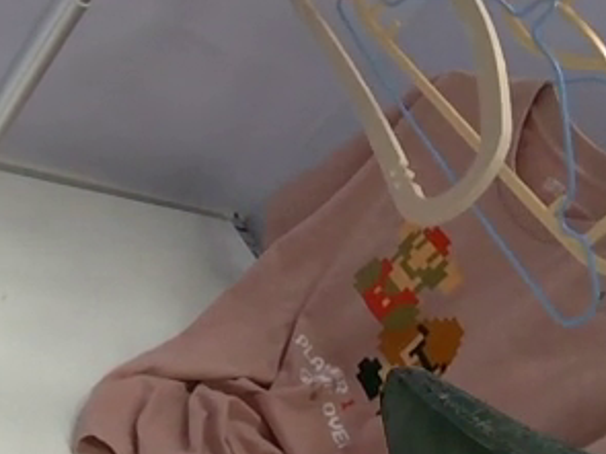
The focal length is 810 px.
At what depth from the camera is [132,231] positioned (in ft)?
2.897

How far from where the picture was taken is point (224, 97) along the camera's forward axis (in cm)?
95.8

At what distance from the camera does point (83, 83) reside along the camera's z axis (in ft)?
2.718

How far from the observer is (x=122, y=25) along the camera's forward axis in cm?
80.9

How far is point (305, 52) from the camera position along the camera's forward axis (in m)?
0.977

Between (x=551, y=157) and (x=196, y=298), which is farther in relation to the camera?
(x=196, y=298)

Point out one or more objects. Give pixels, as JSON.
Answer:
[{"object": "dusty-pink cloth t-shirt", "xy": [518, 407]}]

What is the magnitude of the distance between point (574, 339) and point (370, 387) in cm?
19.3

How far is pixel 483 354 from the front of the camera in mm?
702

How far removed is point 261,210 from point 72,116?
369 mm

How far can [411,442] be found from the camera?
13.8cm

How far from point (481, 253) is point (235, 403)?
9.95 inches

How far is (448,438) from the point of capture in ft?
0.398

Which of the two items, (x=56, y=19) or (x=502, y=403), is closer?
(x=56, y=19)

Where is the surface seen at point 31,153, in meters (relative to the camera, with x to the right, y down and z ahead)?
(-0.295, -0.082, 0.852)

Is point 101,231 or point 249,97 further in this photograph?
point 249,97

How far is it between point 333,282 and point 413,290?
0.301ft

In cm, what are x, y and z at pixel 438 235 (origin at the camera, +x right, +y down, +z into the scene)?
(12.1, 0.9, 76.5)
